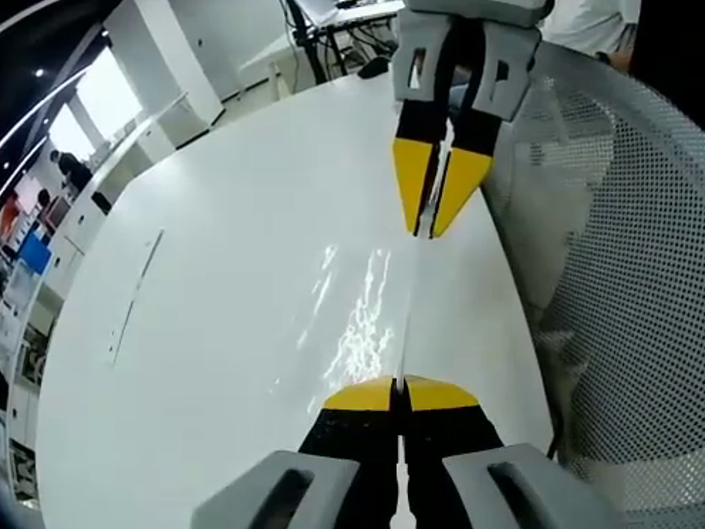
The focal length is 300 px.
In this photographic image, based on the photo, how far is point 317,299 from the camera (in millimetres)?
305

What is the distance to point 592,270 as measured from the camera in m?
0.183

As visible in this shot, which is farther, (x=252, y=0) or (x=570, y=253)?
(x=252, y=0)

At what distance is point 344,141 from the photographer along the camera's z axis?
1.555ft

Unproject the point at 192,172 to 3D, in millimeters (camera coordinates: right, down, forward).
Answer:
(-427, -226, 684)

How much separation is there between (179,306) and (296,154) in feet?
1.060

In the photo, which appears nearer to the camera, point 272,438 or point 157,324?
point 272,438

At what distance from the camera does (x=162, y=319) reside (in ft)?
1.266

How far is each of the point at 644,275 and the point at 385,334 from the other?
0.699ft

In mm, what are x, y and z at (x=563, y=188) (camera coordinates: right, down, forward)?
(182, -64, 209)

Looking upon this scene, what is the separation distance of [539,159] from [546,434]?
0.241 metres

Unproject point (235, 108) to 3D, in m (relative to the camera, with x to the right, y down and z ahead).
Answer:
(-1.814, -2.224, 3.791)

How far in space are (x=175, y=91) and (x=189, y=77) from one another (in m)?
0.323

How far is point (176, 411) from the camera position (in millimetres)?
285

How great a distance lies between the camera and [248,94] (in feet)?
13.271

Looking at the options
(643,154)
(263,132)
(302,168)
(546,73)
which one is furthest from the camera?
(263,132)

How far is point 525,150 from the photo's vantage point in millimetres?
248

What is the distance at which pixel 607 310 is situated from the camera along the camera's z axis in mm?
163

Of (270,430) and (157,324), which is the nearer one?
(270,430)

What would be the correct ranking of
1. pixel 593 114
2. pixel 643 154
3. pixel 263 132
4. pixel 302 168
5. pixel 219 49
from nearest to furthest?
pixel 643 154 → pixel 593 114 → pixel 302 168 → pixel 263 132 → pixel 219 49

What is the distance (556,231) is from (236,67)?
201.88 inches

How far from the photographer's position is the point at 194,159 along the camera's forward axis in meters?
0.746

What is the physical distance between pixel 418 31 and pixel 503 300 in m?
0.214
